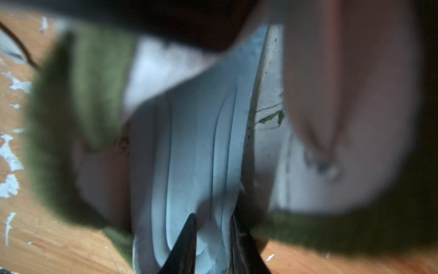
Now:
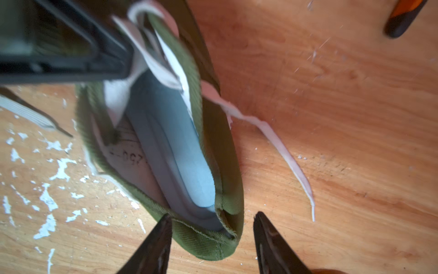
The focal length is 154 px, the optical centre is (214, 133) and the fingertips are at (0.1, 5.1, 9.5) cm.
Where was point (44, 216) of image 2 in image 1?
[3, 175]
